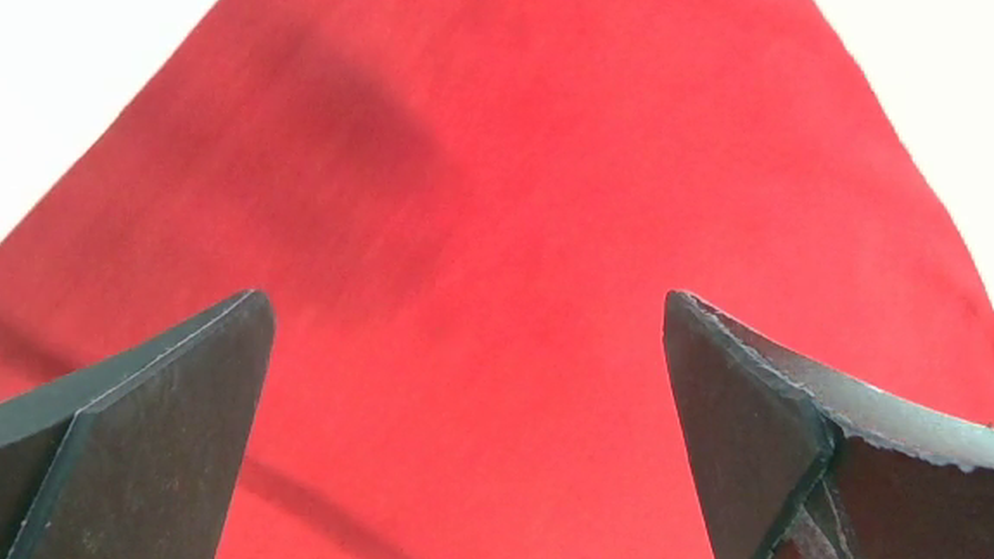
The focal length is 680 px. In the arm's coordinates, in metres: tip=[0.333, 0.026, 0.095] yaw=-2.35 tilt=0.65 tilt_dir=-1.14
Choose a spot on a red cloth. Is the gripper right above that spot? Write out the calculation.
Red cloth: at (528, 89)
Spot straight below the gripper: (409, 210)
Gap right in the image ≈ 0.041 m
Gap up in the image ≈ 0.040 m
Image right, in the arm's axes = (cos(yaw), sin(yaw)) = (cos(-2.35), sin(-2.35)) = (-0.703, -0.711)
Image up, in the arm's axes = (-sin(yaw), cos(yaw)) = (0.711, -0.703)
Move = gap right * image right + gap up * image up = 0.041 * (-0.703, -0.711) + 0.040 * (0.711, -0.703) = (0.000, -0.057) m
New position = tip + move = (0.333, 0.026) + (0.000, -0.057) = (0.333, -0.031) m
Distance to move = sqrt(0.000^2 + (-0.057)^2) = 0.057 m
Lined up (within 0.02 m)? 0.057 >= 0.02, so no
